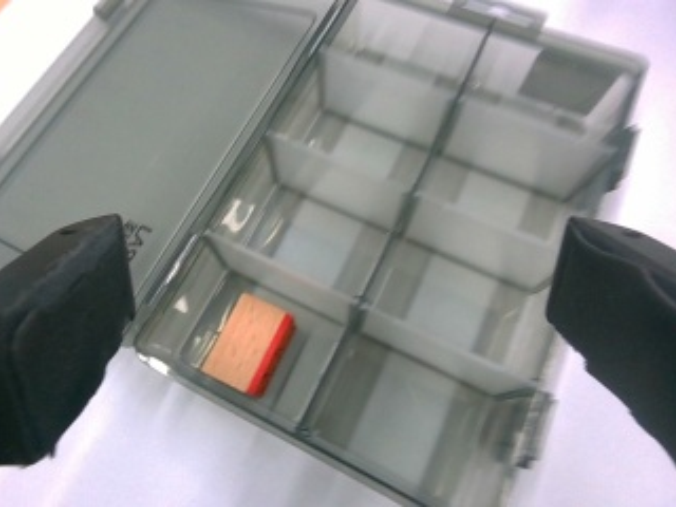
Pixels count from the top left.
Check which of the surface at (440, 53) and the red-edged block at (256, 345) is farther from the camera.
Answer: the surface at (440, 53)
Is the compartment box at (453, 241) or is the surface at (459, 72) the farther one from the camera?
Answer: the surface at (459, 72)
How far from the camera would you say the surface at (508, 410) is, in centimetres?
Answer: 17.2 cm
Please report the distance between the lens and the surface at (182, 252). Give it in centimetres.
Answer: 17.0 cm
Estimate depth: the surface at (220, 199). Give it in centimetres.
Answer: 17.8 cm
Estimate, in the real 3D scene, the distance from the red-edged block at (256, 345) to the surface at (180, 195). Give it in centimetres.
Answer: 8.3 cm
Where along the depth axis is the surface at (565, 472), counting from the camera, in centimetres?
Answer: 17.8 cm
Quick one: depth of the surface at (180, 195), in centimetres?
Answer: 21.1 cm
